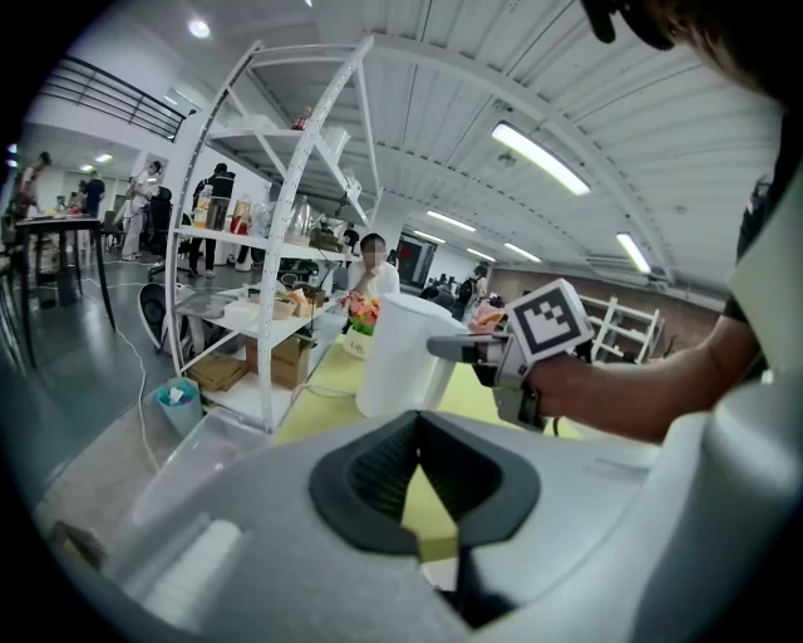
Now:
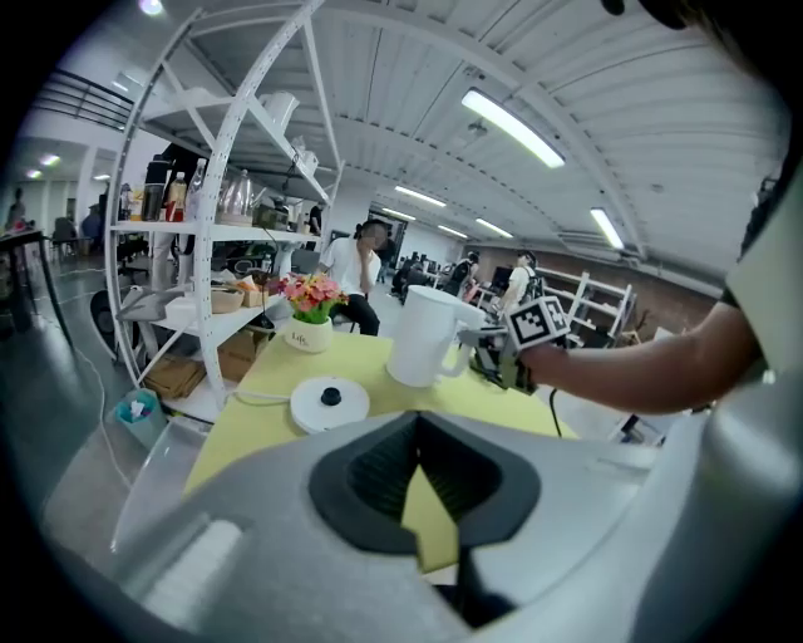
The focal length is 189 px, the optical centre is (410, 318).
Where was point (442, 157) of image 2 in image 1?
[472, 184]
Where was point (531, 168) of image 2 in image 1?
[557, 195]
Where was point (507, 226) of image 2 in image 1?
[535, 250]
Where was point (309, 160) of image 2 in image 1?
[354, 187]
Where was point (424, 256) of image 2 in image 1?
[452, 279]
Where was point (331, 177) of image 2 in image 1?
[370, 202]
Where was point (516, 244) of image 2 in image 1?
[544, 268]
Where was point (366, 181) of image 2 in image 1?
[401, 205]
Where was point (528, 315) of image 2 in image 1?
moved
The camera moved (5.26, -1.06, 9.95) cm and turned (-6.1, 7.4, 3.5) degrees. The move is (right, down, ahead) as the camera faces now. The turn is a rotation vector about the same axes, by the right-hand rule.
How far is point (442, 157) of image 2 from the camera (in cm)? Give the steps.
Same point in image 1: (472, 184)
Lens distortion: too large to triangulate
Estimated depth ≈ 252.6 cm
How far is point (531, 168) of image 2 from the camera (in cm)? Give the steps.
Same point in image 1: (557, 195)
Lens distortion: too large to triangulate
Estimated depth ≈ 205.3 cm
